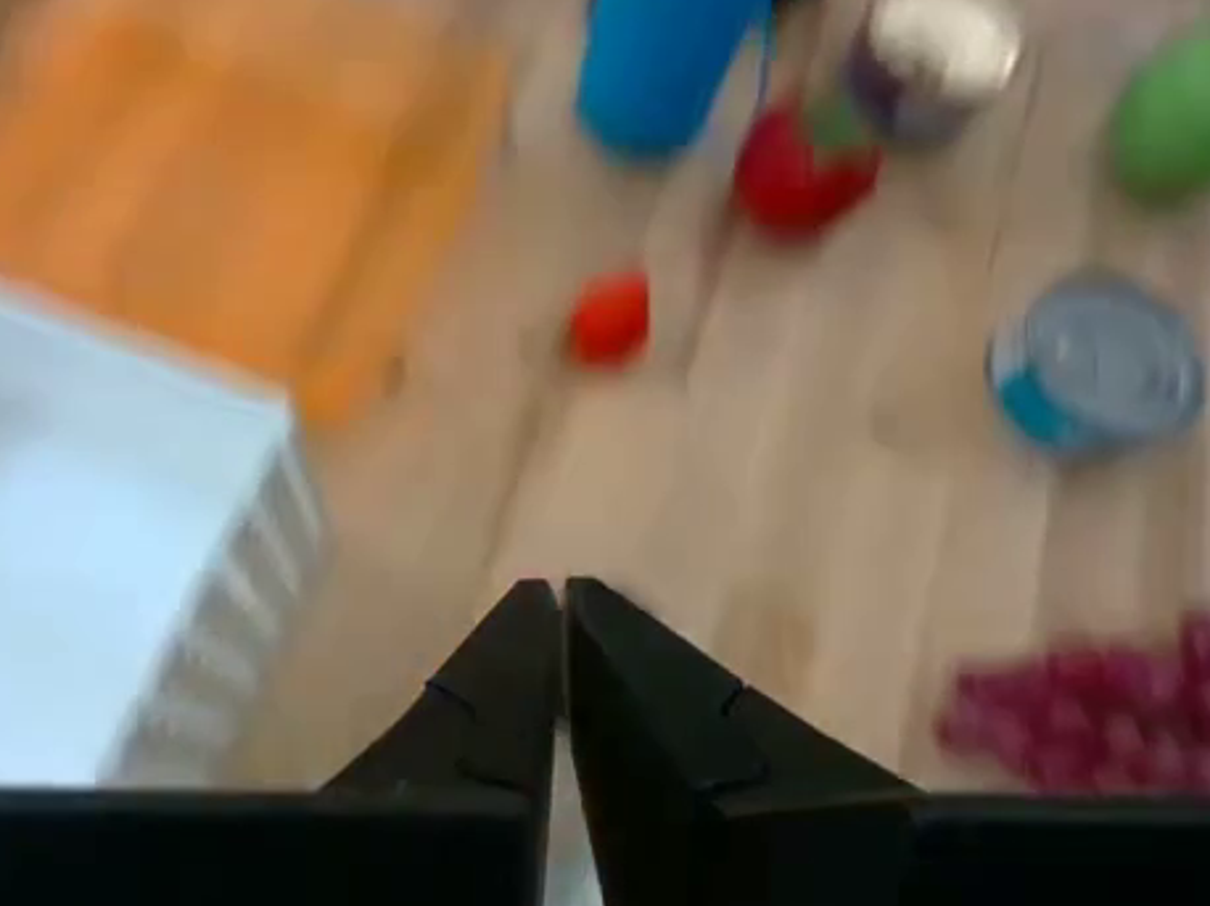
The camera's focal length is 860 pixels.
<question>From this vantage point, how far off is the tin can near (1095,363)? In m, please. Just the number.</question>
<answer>0.391</answer>
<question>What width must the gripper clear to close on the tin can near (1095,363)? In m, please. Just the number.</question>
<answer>0.093</answer>
